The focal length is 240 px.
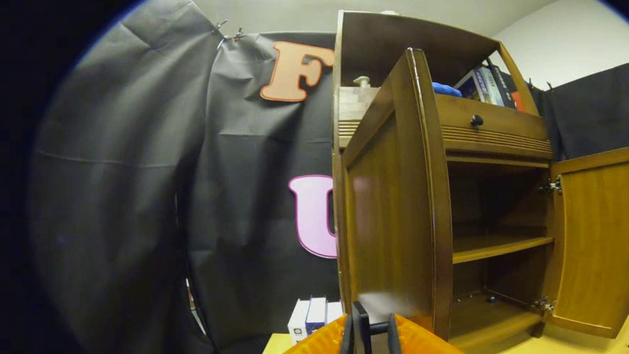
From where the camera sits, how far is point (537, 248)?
0.373m

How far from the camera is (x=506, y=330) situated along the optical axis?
31.0 centimetres

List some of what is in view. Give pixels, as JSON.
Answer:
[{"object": "black handle", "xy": [362, 353]}]

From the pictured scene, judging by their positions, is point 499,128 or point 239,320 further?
point 239,320

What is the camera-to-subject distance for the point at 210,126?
636mm

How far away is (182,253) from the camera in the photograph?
49.2 cm

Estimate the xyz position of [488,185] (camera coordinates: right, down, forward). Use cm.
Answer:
(59.4, 1.5, 64.0)

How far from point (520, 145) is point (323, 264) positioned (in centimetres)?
69.5

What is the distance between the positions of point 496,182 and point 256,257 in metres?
0.817

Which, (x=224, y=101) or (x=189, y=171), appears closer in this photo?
(x=189, y=171)

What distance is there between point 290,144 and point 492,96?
661 mm

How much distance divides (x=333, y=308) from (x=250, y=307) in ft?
1.046

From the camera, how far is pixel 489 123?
14.79 inches

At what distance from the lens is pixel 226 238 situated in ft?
1.945

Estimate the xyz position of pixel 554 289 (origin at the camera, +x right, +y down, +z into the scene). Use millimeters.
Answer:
(581, 300, 268)

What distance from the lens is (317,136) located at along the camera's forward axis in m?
0.774

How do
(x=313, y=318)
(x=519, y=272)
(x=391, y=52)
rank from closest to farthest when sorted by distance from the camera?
(x=313, y=318) < (x=519, y=272) < (x=391, y=52)

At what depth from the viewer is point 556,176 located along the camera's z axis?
0.326 meters
